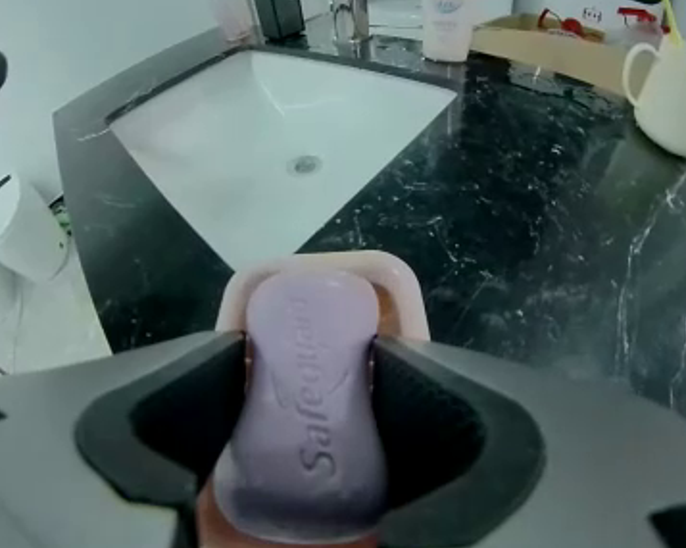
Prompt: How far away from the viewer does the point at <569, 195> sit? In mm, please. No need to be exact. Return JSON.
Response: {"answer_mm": 175}

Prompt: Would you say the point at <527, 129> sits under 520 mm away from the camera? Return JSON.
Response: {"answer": true}

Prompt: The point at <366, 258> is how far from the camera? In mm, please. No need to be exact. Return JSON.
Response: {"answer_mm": 132}

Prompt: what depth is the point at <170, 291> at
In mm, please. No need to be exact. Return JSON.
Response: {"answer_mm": 167}

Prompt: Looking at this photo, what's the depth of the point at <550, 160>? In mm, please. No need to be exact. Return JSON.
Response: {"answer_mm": 193}

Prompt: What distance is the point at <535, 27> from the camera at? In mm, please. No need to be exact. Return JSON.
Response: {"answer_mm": 639}

